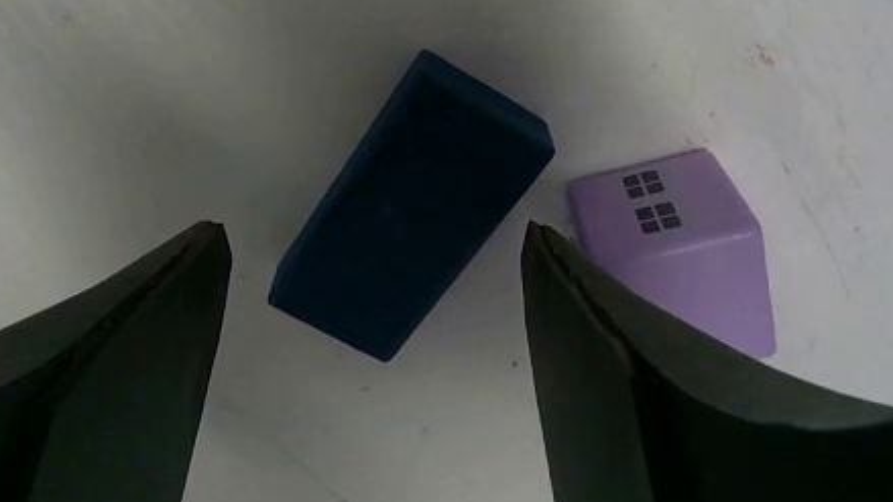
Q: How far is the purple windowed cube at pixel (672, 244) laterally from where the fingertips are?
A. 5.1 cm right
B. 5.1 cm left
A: A.
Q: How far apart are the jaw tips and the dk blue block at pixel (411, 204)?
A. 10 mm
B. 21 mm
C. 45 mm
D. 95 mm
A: A.
